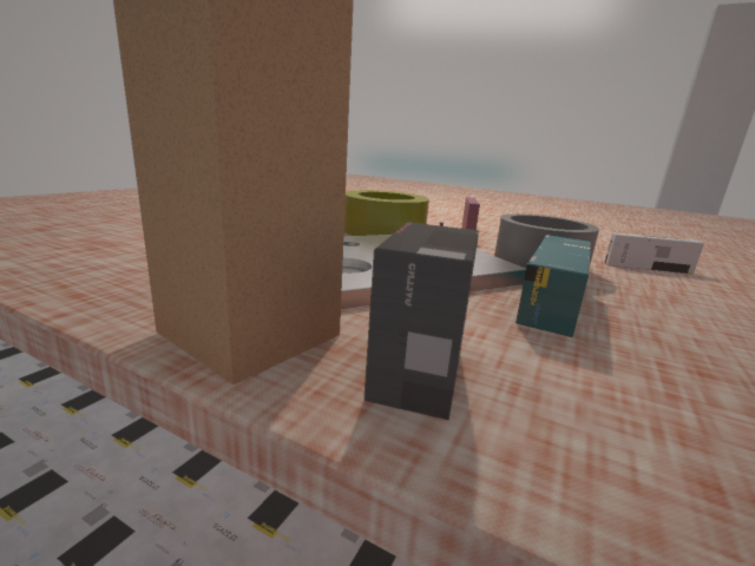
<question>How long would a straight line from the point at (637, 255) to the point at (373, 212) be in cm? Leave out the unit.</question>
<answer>30.0</answer>
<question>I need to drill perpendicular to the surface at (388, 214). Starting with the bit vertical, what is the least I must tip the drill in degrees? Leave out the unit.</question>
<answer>90</answer>
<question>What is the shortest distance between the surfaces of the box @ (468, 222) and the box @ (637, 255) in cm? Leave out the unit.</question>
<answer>14.9</answer>
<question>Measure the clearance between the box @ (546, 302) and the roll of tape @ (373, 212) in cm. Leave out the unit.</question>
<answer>17.1</answer>
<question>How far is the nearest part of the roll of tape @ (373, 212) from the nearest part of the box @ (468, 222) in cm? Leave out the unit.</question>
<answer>5.0</answer>
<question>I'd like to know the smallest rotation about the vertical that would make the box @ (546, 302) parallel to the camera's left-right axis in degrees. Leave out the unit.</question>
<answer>62</answer>
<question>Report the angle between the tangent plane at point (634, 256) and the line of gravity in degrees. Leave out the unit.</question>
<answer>0</answer>
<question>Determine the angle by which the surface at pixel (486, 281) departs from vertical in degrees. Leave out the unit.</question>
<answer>1</answer>
